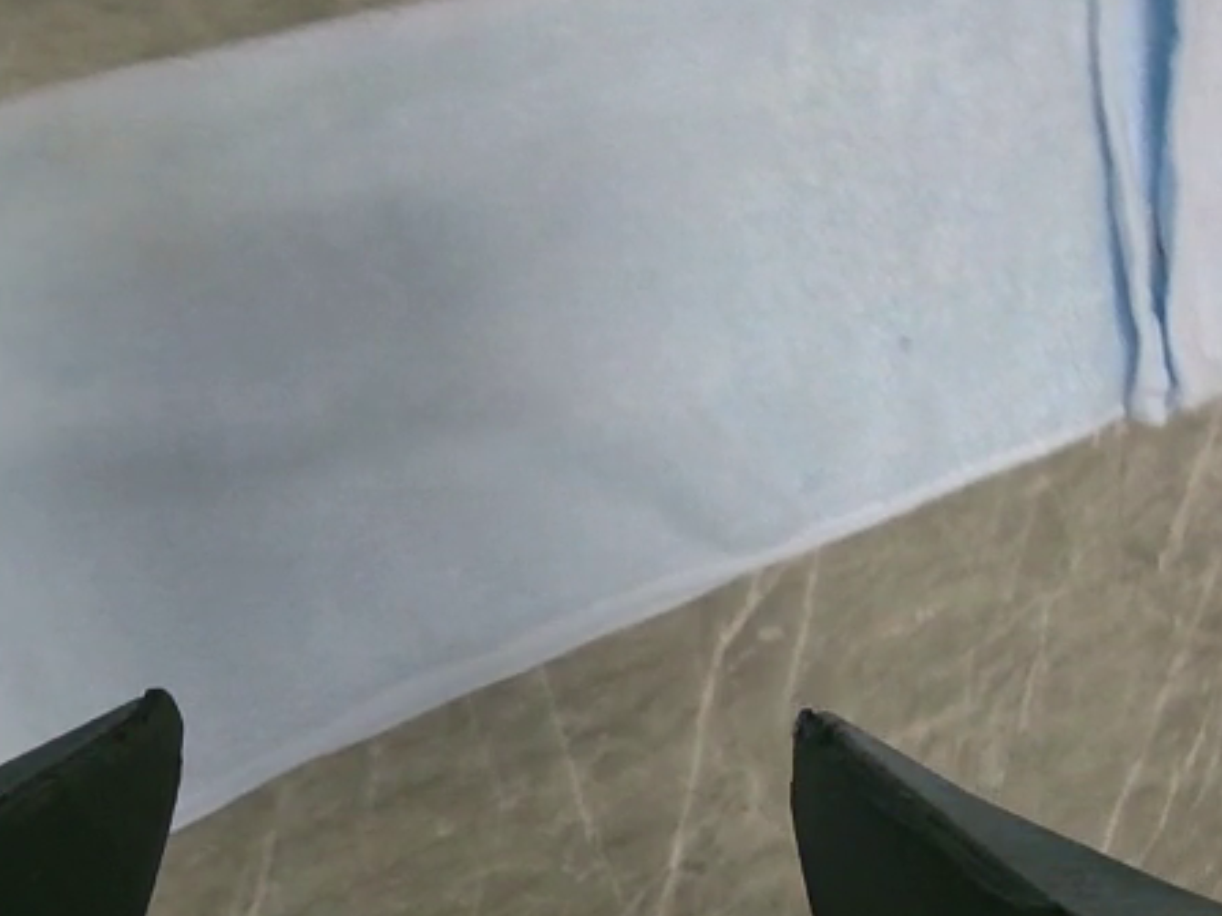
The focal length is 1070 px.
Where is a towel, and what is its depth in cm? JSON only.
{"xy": [304, 378], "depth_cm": 25.7}
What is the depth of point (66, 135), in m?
0.226
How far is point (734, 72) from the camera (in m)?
0.271
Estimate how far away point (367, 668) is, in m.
0.280
